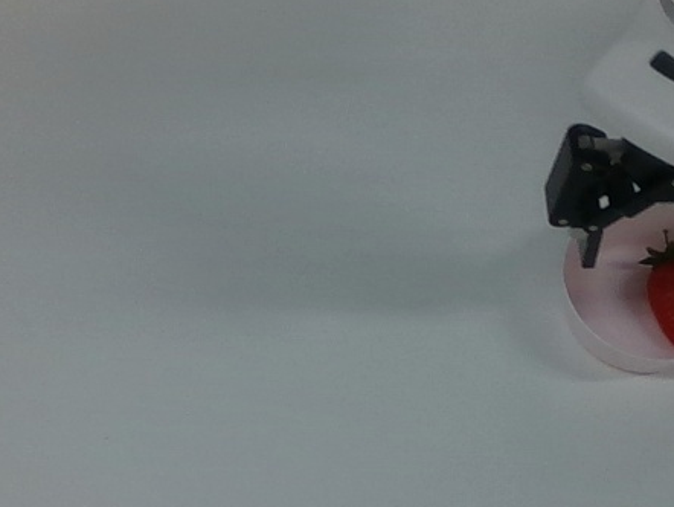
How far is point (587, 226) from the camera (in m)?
0.777
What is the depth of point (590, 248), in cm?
79.6
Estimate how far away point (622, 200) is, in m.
0.756
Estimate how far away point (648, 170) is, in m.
0.736
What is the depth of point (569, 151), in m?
0.744
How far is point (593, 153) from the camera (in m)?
0.729
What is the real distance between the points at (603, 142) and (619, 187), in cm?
3.8
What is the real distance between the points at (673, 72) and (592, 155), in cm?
10.7
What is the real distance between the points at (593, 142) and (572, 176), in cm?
2.1
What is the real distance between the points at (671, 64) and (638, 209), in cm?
14.0
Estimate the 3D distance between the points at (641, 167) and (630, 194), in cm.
2.2
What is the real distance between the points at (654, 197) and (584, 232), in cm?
5.5
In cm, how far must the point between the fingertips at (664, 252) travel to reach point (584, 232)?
6.2
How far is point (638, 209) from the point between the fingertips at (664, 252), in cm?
7.3
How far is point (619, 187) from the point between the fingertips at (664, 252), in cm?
7.5
